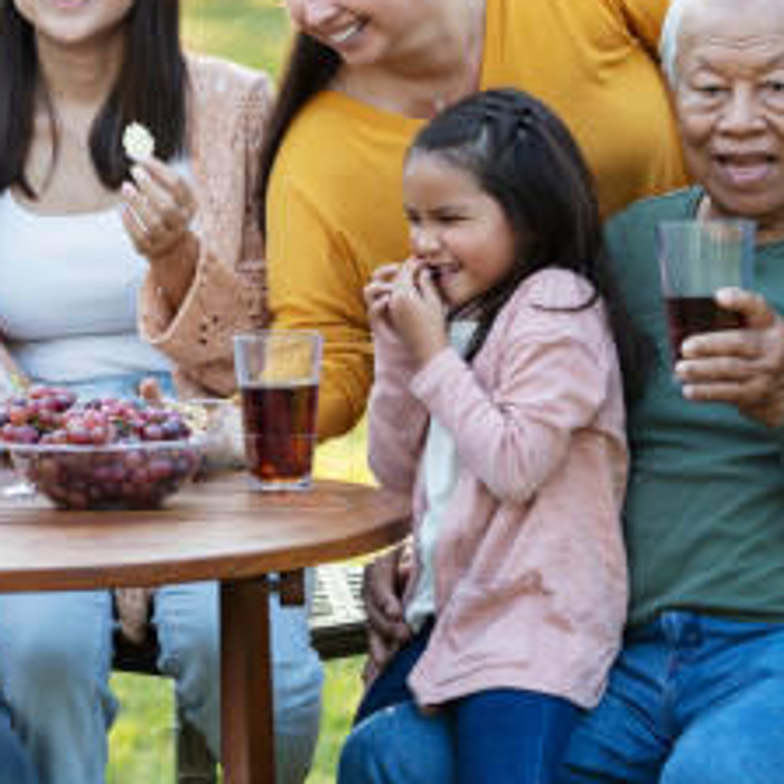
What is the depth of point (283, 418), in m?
3.680
